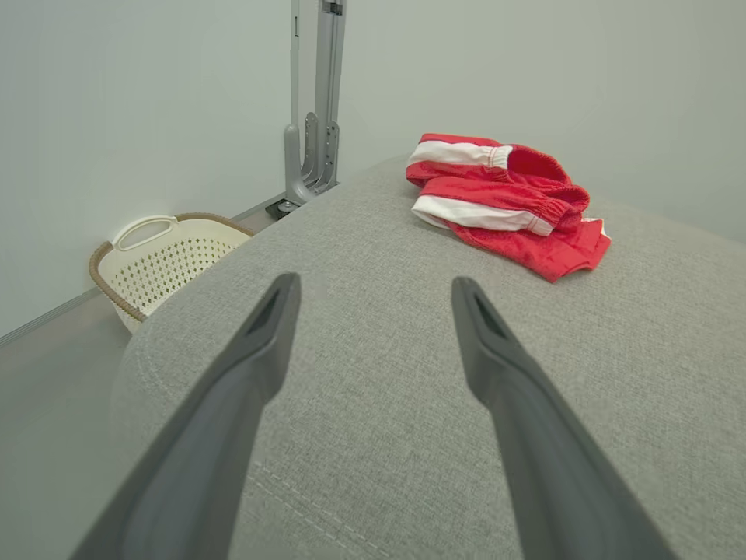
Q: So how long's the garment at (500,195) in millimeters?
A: ~195mm
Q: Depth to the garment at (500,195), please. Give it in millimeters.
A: ~303mm
